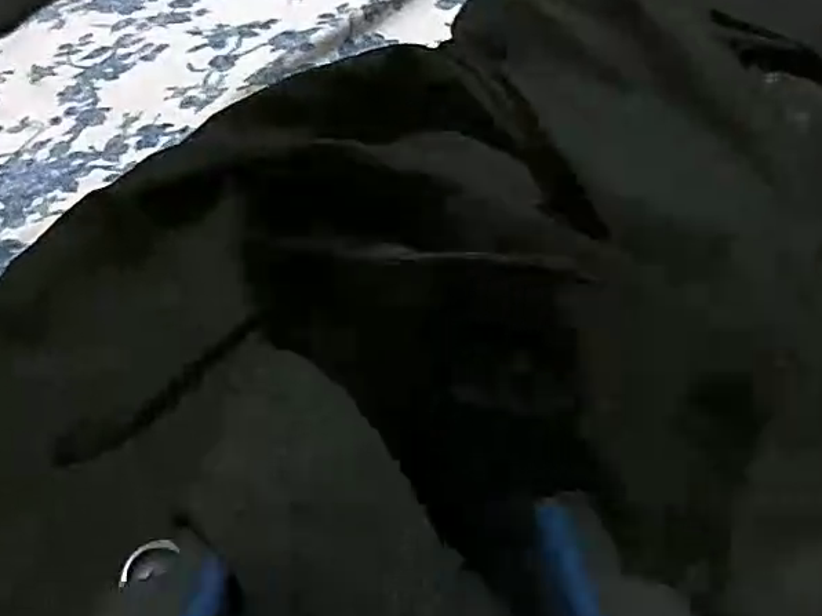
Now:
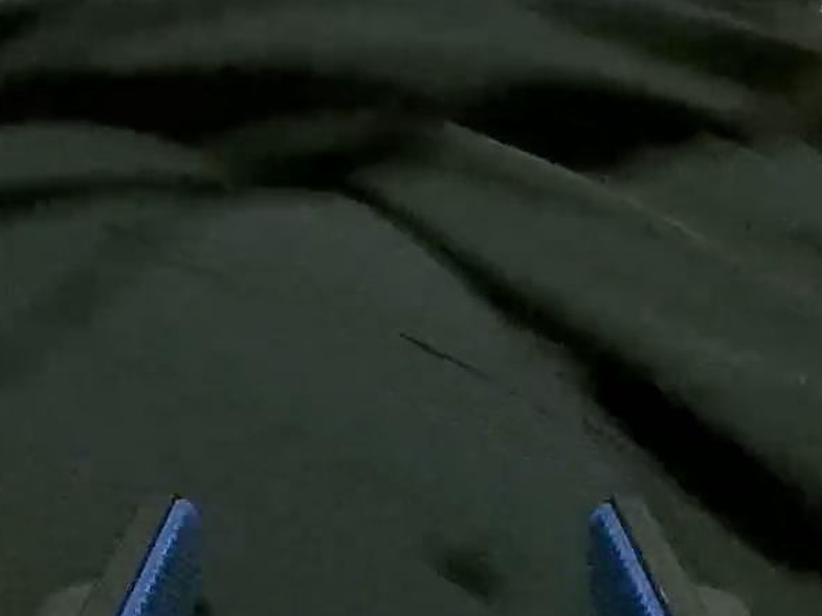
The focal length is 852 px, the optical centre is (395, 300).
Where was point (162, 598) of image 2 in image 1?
on the gripper
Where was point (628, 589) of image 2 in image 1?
on the gripper
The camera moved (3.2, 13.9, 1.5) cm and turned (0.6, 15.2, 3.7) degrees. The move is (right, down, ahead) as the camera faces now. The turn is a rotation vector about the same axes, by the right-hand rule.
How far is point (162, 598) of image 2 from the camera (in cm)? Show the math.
In image 1: it moves with the camera, so can't triangulate
Depth ≈ 9.2 cm
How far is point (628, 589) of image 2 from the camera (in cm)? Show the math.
In image 1: it moves with the camera, so can't triangulate
Depth ≈ 9.5 cm
